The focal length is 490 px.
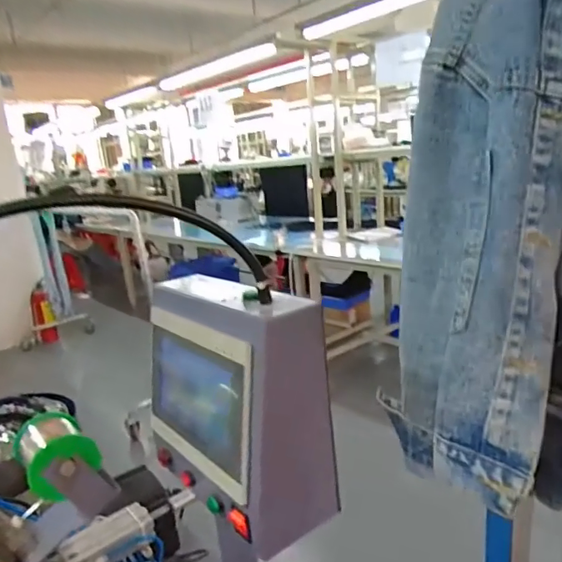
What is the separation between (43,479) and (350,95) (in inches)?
97.44

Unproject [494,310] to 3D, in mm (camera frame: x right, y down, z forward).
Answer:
(182, 25, 417)

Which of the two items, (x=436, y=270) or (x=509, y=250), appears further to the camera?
(x=436, y=270)

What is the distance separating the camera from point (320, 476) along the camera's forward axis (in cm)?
45.9

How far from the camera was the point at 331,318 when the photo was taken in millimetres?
2913

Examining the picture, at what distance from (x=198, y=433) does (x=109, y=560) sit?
0.245 metres

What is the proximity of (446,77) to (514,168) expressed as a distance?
0.128 m

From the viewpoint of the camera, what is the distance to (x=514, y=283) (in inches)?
16.17

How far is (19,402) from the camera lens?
0.996 m

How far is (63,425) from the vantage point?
565 mm

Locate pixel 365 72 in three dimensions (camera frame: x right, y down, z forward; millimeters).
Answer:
(440, -1083, 2585)

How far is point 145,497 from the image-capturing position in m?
0.775

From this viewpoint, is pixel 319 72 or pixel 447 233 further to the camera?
pixel 319 72

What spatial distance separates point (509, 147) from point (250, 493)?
36.4cm

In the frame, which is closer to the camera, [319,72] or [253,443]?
[253,443]

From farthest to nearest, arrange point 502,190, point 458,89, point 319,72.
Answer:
point 319,72 → point 458,89 → point 502,190

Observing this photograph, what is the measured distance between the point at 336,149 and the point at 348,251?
61.4 cm

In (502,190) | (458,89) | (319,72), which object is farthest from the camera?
(319,72)

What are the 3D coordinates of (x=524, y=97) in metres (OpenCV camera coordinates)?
(0.195, -0.146, 0.395)

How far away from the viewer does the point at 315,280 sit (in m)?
2.521

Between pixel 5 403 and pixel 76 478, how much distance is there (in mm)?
569

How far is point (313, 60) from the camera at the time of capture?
7.912 ft

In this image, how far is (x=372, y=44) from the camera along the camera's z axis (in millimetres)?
2499
